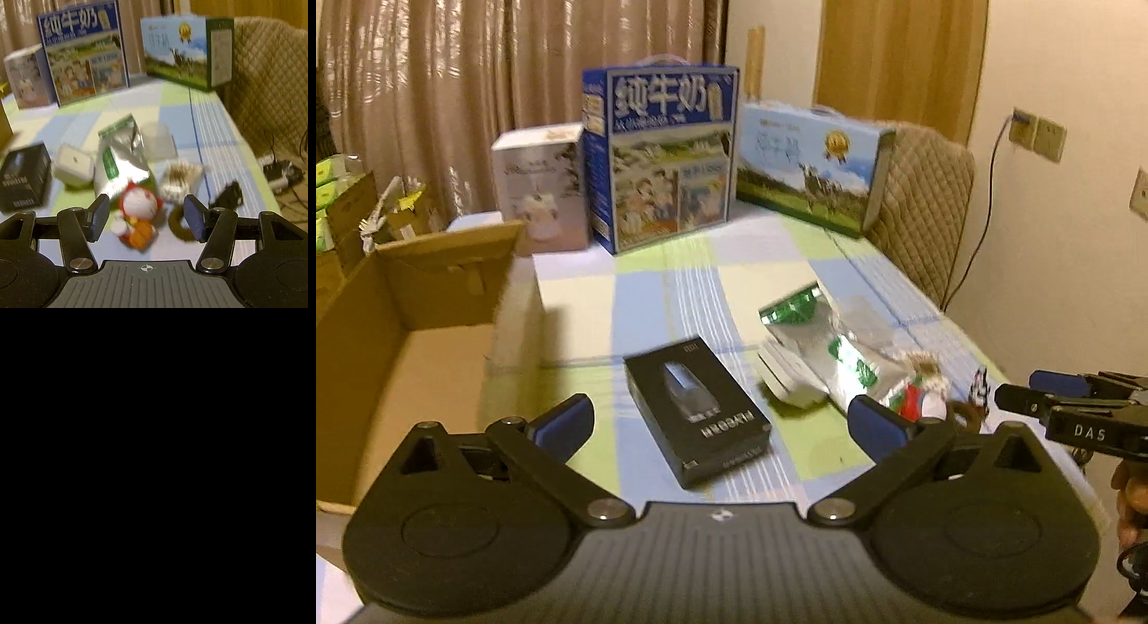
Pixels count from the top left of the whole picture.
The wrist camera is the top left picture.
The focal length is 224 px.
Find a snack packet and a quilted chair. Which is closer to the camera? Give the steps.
Snack packet: at (180, 175), depth ~ 30.2 cm
Quilted chair: at (272, 74), depth ~ 67.5 cm
Comparison: 30.2 < 67.5
Closer: snack packet
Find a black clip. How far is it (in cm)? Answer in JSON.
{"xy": [229, 194], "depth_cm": 25.7}
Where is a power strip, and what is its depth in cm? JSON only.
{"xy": [278, 172], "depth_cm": 62.2}
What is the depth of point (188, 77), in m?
0.597
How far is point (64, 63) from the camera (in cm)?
55.4
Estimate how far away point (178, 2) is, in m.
0.903
